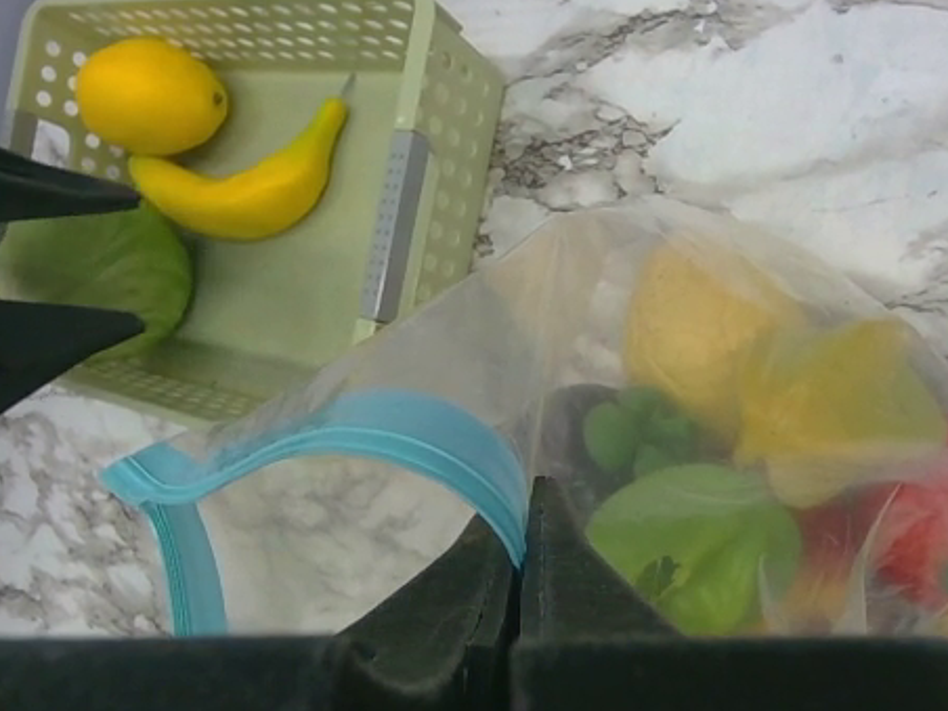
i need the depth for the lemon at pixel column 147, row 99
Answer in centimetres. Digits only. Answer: 45
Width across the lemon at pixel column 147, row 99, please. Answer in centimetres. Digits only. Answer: 8
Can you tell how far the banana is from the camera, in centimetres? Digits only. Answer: 44
